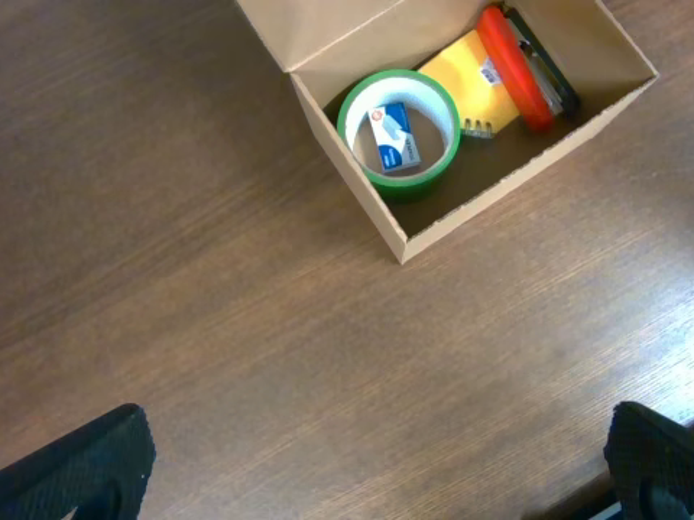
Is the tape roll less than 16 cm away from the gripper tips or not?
no
